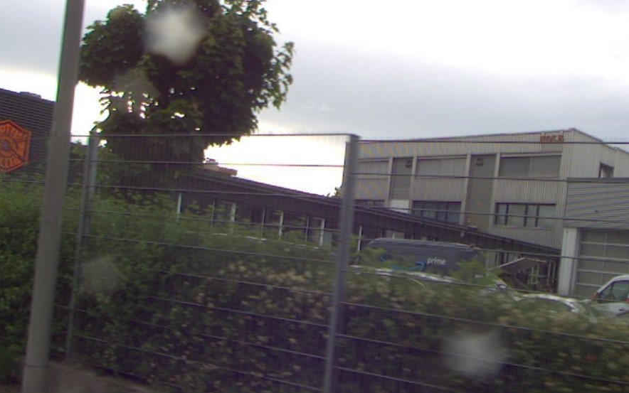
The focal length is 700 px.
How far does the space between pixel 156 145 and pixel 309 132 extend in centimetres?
408

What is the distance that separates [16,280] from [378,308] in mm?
3461

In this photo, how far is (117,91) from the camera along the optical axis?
882 centimetres

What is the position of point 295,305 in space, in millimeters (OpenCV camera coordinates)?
(-131, 719, 4728)

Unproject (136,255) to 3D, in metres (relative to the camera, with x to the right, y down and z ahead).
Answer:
(-1.39, 0.45, 5.49)

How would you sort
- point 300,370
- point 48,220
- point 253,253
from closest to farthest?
point 300,370 < point 253,253 < point 48,220

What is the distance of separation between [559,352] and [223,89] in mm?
6028

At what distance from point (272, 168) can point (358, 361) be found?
4.51ft

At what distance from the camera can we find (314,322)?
455 cm

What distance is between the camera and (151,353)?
17.5 feet

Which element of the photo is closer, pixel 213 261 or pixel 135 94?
pixel 213 261

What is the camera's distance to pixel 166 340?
524 centimetres

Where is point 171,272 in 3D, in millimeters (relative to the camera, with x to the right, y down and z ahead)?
(-1085, 558, 5278)

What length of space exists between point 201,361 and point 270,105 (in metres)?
4.97

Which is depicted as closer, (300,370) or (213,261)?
(300,370)

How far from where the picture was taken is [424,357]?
418cm

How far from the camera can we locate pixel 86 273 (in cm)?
575

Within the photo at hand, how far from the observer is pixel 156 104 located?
29.4 ft

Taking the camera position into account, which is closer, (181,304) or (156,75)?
(181,304)

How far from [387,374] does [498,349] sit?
73 cm

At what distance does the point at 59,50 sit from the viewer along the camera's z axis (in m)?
5.70

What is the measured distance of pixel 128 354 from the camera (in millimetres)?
5433

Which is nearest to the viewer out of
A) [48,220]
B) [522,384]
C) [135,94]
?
[522,384]
